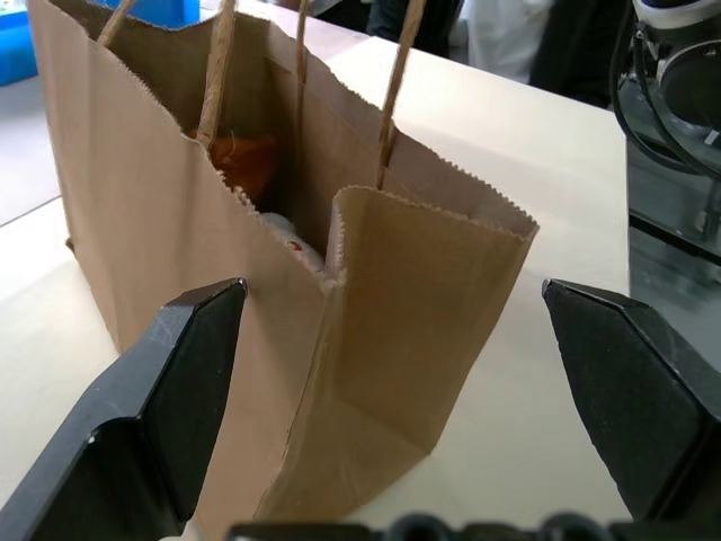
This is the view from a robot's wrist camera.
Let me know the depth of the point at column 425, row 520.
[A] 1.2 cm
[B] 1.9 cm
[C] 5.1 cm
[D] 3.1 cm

C

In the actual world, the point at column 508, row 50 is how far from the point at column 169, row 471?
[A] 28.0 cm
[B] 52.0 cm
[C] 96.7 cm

C

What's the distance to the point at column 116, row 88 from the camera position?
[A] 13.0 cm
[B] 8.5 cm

A

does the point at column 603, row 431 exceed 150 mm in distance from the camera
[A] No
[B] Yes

A

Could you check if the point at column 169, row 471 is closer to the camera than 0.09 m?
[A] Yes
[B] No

A

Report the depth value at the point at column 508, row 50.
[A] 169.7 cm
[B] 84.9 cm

B

